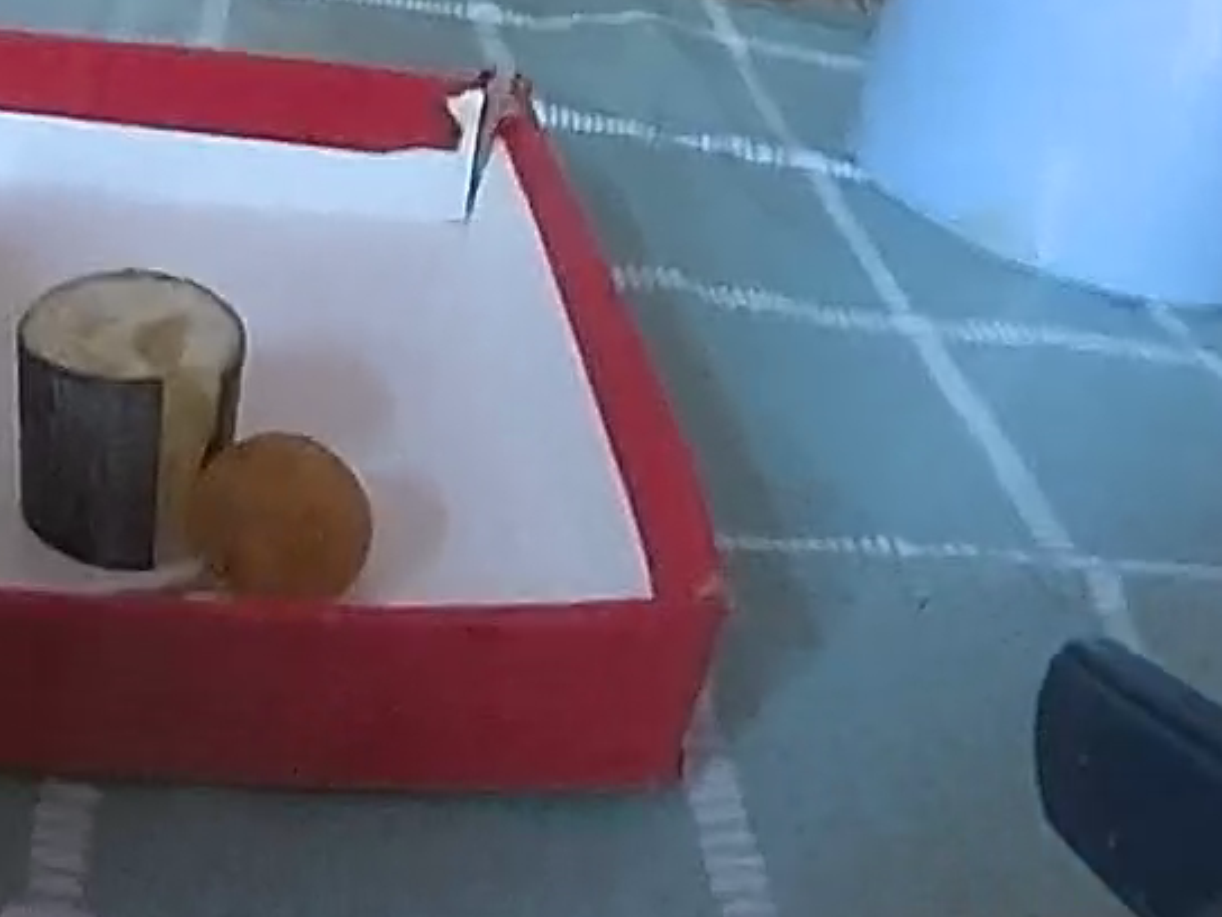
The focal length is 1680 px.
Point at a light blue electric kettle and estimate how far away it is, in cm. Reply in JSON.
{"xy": [1126, 52], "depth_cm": 44.1}
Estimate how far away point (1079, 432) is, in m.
0.364
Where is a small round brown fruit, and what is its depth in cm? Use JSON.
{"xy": [279, 520], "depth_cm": 23.5}
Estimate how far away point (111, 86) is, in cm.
36.0
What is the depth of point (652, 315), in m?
0.378
